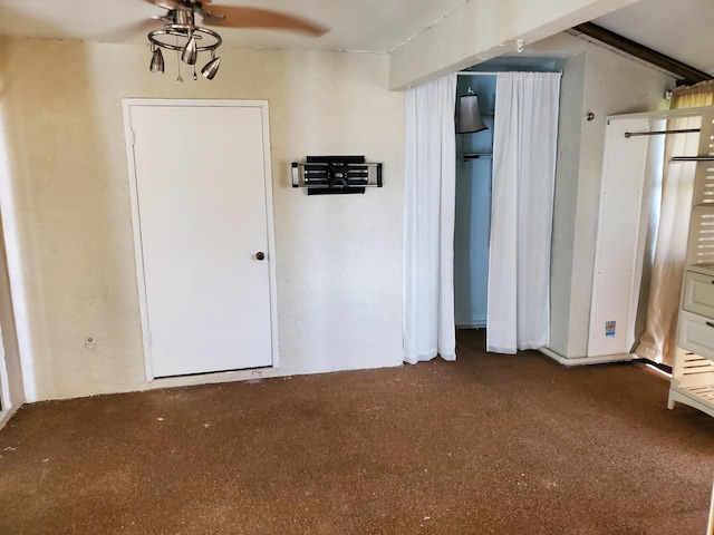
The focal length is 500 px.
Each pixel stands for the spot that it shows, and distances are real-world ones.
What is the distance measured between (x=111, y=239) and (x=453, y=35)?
7.99 feet

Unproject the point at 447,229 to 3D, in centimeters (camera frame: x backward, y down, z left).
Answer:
(-379, -29, -68)

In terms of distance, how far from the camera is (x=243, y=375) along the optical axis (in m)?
3.65

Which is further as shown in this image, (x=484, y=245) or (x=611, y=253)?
(x=484, y=245)

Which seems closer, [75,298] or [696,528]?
[696,528]

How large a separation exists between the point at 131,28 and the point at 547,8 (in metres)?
2.20

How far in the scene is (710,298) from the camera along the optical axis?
9.28 feet

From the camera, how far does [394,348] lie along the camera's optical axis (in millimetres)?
3857

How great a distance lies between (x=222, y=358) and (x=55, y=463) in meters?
1.20

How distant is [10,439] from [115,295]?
100 centimetres

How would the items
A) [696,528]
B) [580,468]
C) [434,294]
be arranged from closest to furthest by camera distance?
1. [696,528]
2. [580,468]
3. [434,294]

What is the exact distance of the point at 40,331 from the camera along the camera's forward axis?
330 cm

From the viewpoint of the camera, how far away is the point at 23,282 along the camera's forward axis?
3.23 meters

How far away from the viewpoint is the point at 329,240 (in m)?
3.62

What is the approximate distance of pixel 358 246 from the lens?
3684 millimetres

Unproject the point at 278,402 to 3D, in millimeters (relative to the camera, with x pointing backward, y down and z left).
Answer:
(-3303, 891, 517)

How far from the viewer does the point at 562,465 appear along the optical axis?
2572mm

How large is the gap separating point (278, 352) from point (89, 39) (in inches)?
92.1

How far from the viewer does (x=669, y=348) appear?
375cm

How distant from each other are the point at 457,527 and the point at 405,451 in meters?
0.61

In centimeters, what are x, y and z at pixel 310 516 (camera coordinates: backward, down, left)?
(-221, 110, 20)

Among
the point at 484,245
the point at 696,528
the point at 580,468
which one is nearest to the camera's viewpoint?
the point at 696,528
